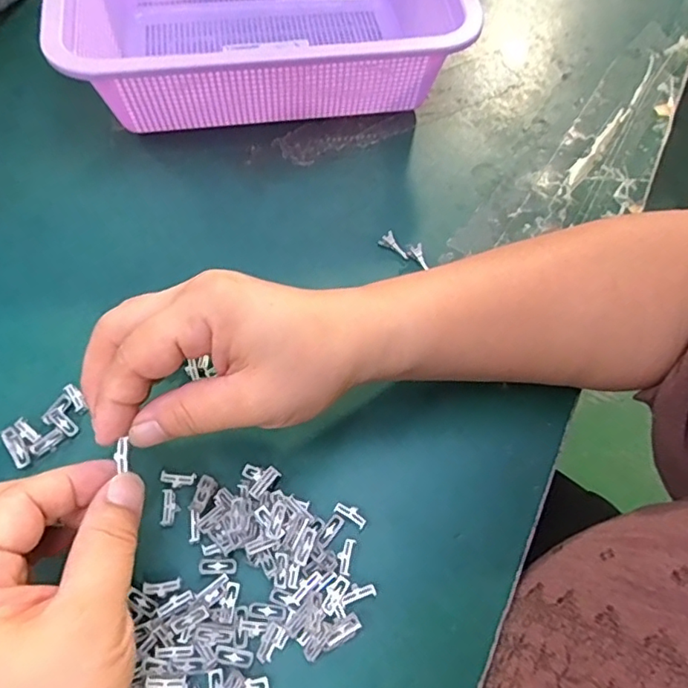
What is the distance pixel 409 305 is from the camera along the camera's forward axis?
235mm

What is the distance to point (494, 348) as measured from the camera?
0.25 m

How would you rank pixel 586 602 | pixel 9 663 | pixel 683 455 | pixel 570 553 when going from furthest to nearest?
pixel 683 455
pixel 570 553
pixel 586 602
pixel 9 663

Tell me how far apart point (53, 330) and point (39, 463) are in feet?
0.25

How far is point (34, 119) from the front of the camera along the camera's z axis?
1.274 ft

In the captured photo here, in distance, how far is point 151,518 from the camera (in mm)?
261

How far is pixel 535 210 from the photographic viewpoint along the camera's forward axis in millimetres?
362

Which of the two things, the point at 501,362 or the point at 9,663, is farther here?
the point at 501,362

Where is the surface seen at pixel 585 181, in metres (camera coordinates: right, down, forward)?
(0.166, -0.112, 0.378)

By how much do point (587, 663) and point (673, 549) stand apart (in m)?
0.05

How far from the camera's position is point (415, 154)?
38.8cm

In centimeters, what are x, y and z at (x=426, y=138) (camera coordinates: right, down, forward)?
(5.9, -14.8, 39.5)

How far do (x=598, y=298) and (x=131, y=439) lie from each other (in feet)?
0.71

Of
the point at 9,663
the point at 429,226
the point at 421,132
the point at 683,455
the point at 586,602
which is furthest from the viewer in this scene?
the point at 421,132

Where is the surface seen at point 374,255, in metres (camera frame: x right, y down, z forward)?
(0.019, -0.056, 0.344)

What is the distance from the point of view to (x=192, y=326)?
0.20 m

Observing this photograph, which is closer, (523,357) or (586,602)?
(586,602)

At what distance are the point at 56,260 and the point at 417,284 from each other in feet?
0.73

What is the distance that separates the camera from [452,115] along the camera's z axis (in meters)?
0.41

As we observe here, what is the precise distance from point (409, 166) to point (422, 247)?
0.08m

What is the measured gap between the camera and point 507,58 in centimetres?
43.7

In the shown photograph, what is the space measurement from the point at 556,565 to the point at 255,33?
0.43 m

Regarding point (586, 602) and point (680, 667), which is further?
point (586, 602)
